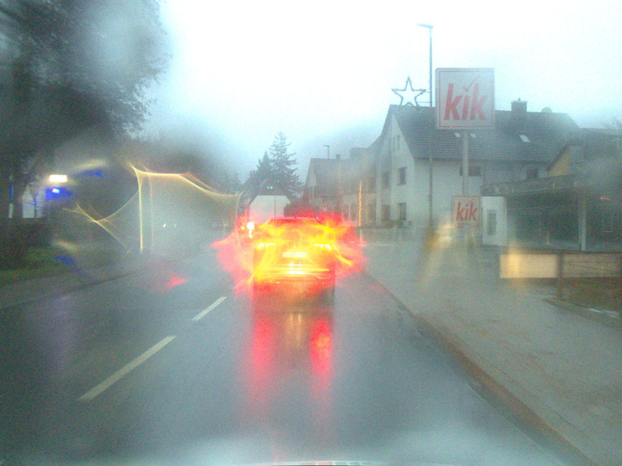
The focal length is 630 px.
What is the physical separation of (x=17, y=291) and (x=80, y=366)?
813 centimetres

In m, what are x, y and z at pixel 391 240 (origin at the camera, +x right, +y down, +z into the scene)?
(5.62, 0.54, 43.76)

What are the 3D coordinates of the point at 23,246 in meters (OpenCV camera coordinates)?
(-10.89, 0.50, 23.87)

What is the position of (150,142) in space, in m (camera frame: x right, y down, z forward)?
(-6.13, -3.31, 23.99)

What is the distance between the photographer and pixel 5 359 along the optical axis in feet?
23.8

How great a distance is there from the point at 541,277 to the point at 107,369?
12.0m

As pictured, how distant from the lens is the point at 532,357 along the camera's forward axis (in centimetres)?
669

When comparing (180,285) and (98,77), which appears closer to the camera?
(98,77)

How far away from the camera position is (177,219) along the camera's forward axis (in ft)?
203

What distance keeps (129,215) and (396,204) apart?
23.1 m

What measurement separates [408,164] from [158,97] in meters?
28.6

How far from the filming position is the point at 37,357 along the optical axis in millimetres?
7273

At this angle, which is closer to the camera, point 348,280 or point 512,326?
point 512,326

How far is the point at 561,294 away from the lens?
445 inches

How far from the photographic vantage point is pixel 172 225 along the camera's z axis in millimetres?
64504

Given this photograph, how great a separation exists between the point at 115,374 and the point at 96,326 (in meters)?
3.25

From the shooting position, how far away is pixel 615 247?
1601 centimetres

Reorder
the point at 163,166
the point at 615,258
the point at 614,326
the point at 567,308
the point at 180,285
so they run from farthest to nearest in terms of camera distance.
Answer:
the point at 163,166 → the point at 615,258 → the point at 180,285 → the point at 567,308 → the point at 614,326

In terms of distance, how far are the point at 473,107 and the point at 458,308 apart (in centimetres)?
1229

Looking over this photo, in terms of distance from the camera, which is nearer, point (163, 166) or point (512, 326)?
point (512, 326)

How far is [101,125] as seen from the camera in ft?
58.9

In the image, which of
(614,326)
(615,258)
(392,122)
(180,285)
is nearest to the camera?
(614,326)

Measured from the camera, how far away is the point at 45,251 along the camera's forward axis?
2682cm
